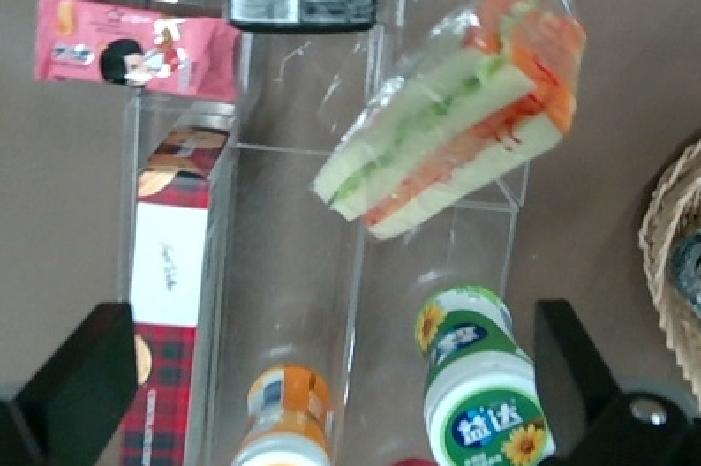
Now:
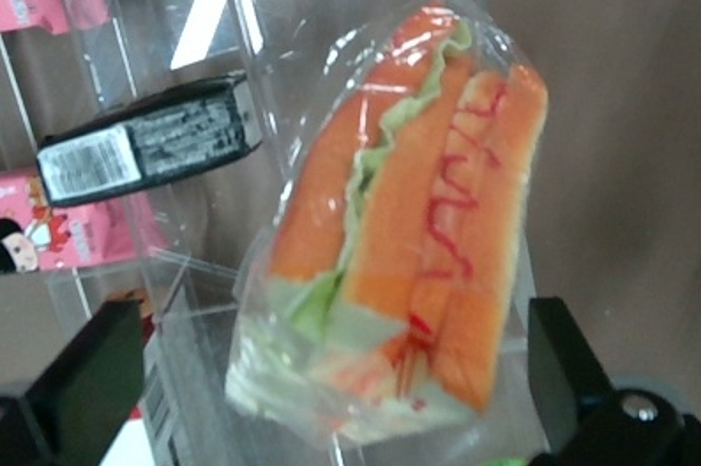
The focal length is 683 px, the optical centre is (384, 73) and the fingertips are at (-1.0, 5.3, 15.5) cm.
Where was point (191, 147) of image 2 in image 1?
[338, 11]
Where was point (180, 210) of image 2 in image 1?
[248, 81]
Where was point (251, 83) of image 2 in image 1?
out of view
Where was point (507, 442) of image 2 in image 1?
[480, 273]
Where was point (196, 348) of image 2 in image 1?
[232, 174]
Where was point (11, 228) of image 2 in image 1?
[134, 49]
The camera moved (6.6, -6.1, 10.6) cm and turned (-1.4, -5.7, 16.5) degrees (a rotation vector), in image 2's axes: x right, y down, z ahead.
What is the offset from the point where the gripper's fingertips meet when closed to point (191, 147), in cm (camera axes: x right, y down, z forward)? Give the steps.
Same point in image 1: (338, 11)
Lens distortion: small
Corrected for the turn = (338, 11) rotated by (1.4, 5.7, -16.5) degrees = (387, 0)
Disparity in x = 387 - 191 = 196 px
Pixels from centre = 387 - 384 = 3 px
Depth = (focal length * move right - pixels from centre * move ahead) / disparity = (683 * 6.6 - 3 * 10.6) / 196 = (4507.8 - 31.8) / 196 = 4476 / 196 = 22.8 cm
Right of the camera = (x - centre x) * depth / focal length = (191 - 384) * 22.8 / 683 = -6.4 cm
Down from the camera = (y - centre y) * depth / focal length = (147 - 73) * 22.8 / 683 = 2.5 cm
Offset = (right, down, depth) - fingertips = (-6.4, 2.5, 22.8) - (-1.0, 5.3, 15.5) = (-5.4, -2.8, 7.3) cm
Between the fingers? no
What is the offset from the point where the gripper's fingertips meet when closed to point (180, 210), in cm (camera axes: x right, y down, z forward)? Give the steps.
Same point in image 1: (248, 81)
Lens distortion: small
Corrected for the turn = (248, 81) rotated by (1.4, 5.7, -16.5) degrees = (322, 93)
Disparity in x = 322 - 180 = 142 px
Pixels from centre = 322 - 384 = -62 px
Depth = (focal length * move right - pixels from centre * move ahead) / disparity = (683 * 6.6 - (-62) * 10.6) / 142 = (4507.8 - (-657.2)) / 142 = 5165 / 142 = 36.4 cm
Right of the camera = (x - centre x) * depth / focal length = (180 - 384) * 36.4 / 683 = -10.9 cm
Down from the camera = (y - centre y) * depth / focal length = (210 - 73) * 36.4 / 683 = 7.3 cm
Offset = (right, down, depth) - fingertips = (-10.9, 7.3, 36.4) - (-1.0, 5.3, 15.5) = (-9.9, 2.0, 20.9) cm
Between the fingers? no
